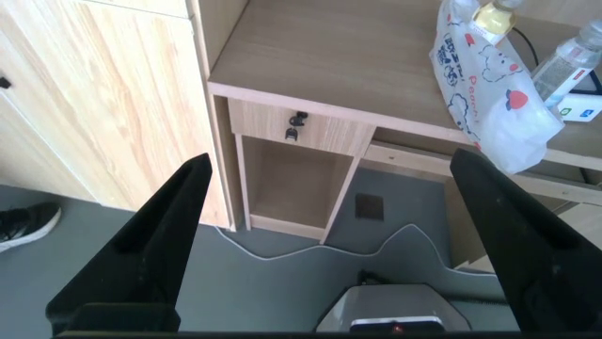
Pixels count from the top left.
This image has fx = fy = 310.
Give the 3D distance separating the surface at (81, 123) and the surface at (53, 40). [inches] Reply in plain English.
From the surface at (81, 123) to the surface at (53, 40) it is 8.7 inches.
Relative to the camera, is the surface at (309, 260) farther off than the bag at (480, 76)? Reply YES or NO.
YES
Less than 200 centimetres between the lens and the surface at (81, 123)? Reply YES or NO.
YES
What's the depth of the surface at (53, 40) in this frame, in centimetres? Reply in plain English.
From the viewpoint of this photo, the surface at (53, 40) is 50.1 centimetres away.
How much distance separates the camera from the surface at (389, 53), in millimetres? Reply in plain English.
The surface at (389, 53) sits 628 millimetres from the camera.
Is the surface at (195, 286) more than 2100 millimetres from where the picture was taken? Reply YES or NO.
NO
